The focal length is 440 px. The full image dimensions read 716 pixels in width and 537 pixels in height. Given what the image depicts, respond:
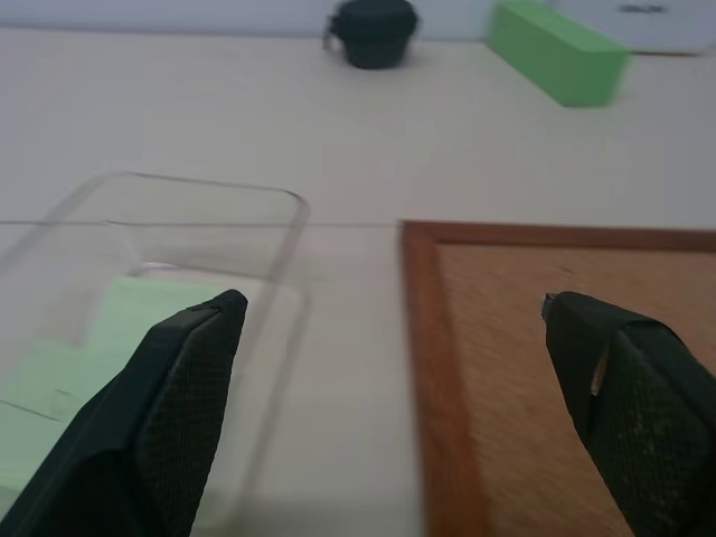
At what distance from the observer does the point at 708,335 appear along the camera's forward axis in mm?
199

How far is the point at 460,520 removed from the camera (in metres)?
0.138

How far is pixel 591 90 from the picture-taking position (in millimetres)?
412

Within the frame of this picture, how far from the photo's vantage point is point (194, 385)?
0.238ft

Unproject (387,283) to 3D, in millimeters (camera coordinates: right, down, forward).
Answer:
(16, 6, 233)

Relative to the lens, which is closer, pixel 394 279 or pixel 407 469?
pixel 407 469

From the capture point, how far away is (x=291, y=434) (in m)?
0.171

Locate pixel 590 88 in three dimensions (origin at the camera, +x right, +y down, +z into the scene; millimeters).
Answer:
(220, -174, 411)

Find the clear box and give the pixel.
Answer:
(167, 212)

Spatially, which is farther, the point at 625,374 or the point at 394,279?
the point at 394,279

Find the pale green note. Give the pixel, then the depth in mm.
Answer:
(124, 329), 188 mm

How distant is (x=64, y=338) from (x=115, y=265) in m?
0.050

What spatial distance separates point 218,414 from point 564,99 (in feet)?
1.475

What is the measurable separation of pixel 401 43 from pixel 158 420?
0.489 m

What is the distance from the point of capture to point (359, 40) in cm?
45.5

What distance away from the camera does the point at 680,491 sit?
0.060m

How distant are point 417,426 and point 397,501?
28 millimetres

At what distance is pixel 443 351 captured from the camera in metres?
0.185

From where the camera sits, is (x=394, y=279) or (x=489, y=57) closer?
(x=394, y=279)
